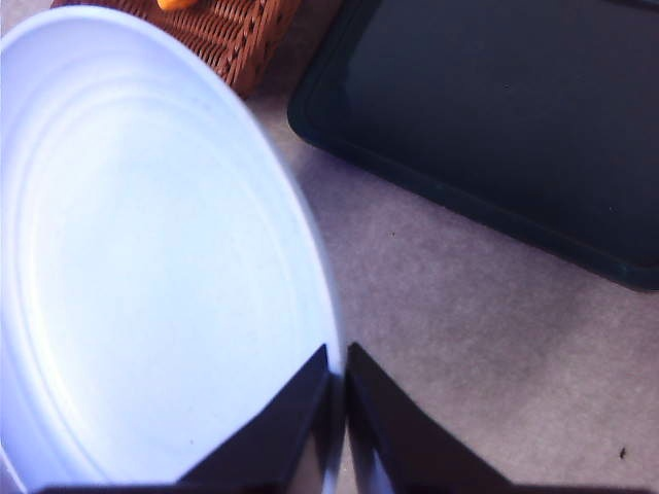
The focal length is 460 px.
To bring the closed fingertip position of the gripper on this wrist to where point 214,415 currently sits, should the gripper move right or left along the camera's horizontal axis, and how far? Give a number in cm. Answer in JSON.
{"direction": "left", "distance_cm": 4.4}

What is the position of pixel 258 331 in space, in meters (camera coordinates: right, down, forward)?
(-0.025, 0.027, 0.147)

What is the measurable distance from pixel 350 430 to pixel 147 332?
0.330 ft

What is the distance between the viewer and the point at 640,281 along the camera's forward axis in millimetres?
241

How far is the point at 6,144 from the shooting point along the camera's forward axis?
17.7 centimetres

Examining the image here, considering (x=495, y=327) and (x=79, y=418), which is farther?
(x=495, y=327)

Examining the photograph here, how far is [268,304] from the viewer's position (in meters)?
0.143

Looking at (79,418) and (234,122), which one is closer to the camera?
(234,122)

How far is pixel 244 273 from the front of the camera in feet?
0.481

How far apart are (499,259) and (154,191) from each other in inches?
7.69

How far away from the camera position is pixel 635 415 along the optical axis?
235 millimetres

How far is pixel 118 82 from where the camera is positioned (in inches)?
5.92

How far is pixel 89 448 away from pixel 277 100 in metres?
0.254

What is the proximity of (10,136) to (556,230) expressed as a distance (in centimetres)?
26.3

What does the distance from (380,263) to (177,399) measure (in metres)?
0.157

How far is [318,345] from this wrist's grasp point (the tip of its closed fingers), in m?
0.009

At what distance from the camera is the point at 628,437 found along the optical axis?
9.22 inches

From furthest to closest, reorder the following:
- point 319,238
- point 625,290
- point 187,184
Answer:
point 625,290 > point 187,184 > point 319,238

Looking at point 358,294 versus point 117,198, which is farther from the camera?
point 358,294

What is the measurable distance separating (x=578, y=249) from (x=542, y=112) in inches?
3.34

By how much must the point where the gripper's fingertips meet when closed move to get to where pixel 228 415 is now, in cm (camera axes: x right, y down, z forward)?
(-3.8, 2.8, 3.5)

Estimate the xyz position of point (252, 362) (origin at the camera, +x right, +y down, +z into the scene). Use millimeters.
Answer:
(-27, 38, 150)

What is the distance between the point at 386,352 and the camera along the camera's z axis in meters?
0.283

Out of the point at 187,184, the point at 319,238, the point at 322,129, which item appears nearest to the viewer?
the point at 319,238

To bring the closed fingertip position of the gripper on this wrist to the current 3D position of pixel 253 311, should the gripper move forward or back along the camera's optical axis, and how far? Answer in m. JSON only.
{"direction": "forward", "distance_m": 0.024}

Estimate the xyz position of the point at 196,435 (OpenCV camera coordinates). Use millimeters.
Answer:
(-51, 68, 167)

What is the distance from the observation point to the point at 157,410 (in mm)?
177
